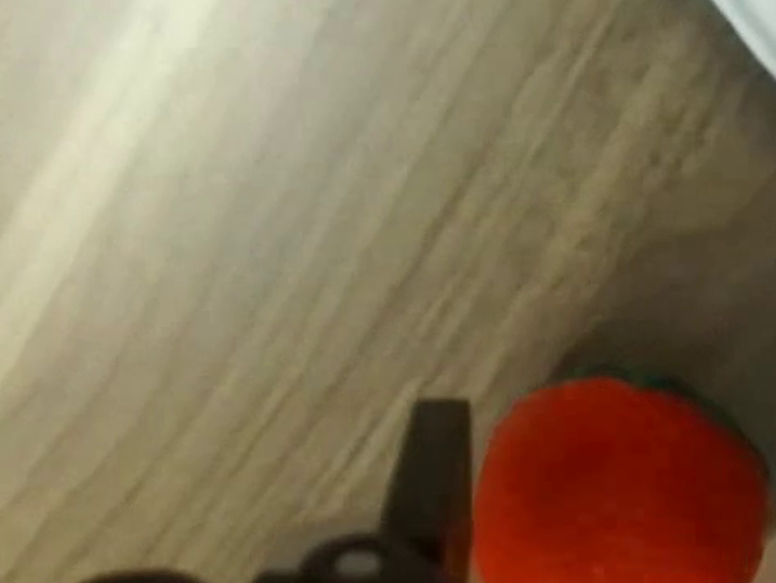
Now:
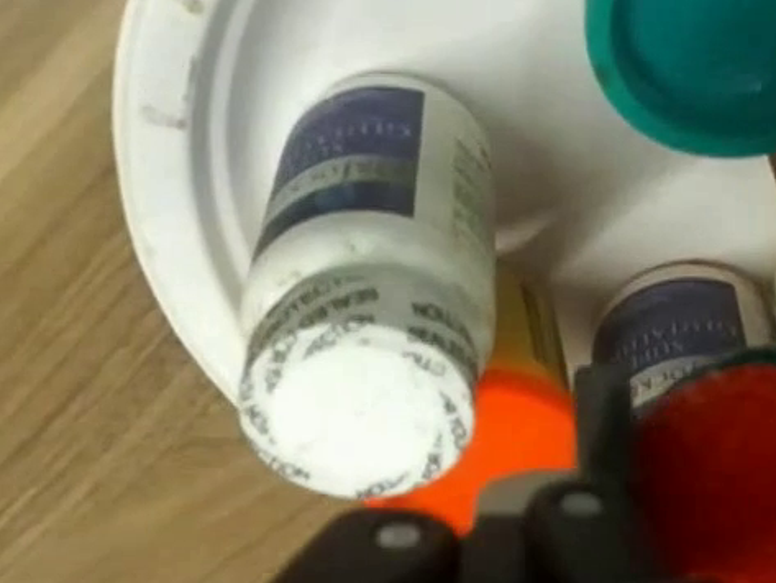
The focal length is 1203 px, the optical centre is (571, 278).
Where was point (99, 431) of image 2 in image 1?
[508, 249]
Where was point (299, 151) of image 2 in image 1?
out of view
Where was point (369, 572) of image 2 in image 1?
on the gripper
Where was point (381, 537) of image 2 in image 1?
on the gripper
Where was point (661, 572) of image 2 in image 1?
on the gripper
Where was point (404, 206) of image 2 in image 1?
out of view
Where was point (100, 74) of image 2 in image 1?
out of view
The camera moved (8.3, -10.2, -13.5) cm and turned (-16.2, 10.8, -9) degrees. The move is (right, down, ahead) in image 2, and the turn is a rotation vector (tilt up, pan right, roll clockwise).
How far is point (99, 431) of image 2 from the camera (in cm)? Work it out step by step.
Same point in image 1: (508, 249)
Lens distortion: small
With the camera's turn undone = (508, 249) rotated by (16.2, -10.8, 9) degrees = (300, -138)
Parallax in y = -138 - 431 = -569 px
Pixels from centre = -138 - 278 = -416 px
Depth = (focal length * move down - pixels from centre * move ahead) / parallax = (1203 * (-10.2) - (-416) * (-13.5)) / (-569) = (-12270.6 - 5616) / (-569) = -17886.6 / (-569) = 31.4 cm
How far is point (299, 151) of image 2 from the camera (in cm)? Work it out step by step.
Same point in image 1: out of view, so can't triangulate
Estimated depth ≈ 23.6 cm
